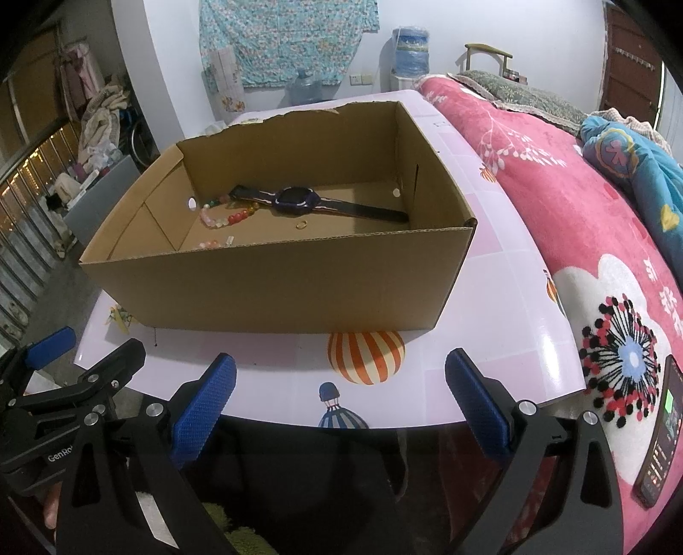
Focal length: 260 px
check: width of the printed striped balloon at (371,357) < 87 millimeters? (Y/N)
Y

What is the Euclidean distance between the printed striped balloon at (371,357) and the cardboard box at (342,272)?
88 millimeters

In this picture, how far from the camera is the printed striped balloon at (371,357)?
198 millimeters

